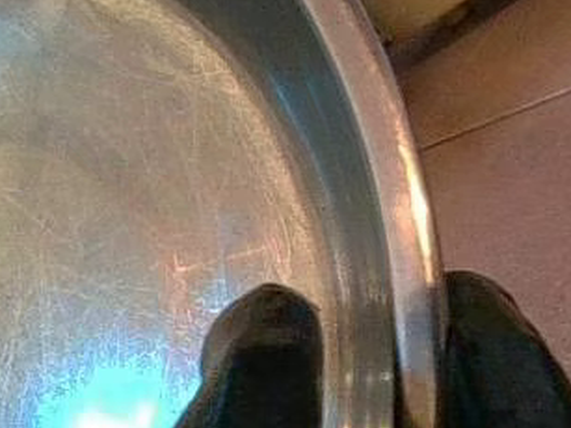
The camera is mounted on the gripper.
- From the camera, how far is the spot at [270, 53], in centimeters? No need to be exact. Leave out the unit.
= 11
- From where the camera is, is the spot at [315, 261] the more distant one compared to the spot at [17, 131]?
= no
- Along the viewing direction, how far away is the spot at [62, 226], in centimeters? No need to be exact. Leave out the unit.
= 13
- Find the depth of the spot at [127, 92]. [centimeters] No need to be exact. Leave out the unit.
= 13
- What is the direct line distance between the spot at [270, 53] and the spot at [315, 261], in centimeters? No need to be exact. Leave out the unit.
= 3
